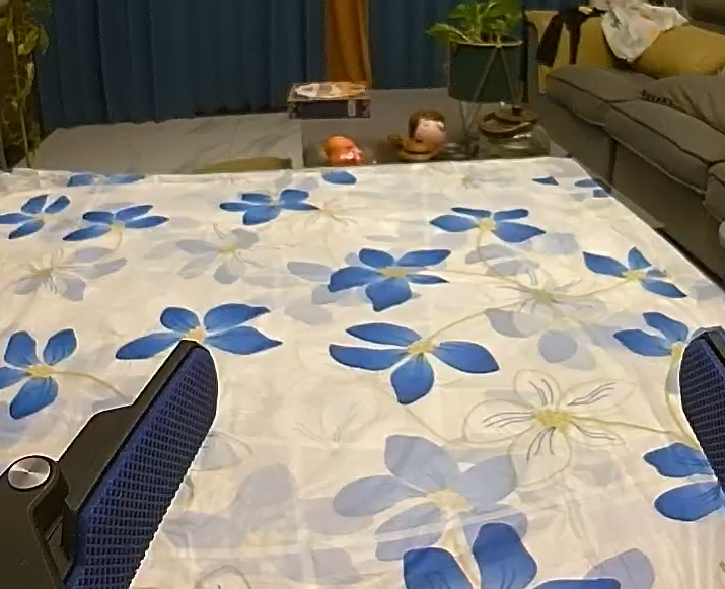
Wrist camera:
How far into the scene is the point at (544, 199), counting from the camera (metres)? 0.651 m
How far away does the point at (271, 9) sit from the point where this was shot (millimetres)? 3090 mm
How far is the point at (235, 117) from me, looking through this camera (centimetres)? 330.1 cm
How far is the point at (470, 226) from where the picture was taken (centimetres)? 60.0 cm
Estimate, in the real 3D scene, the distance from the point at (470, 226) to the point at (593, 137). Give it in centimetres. 190.5 cm
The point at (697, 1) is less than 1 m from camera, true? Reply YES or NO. NO
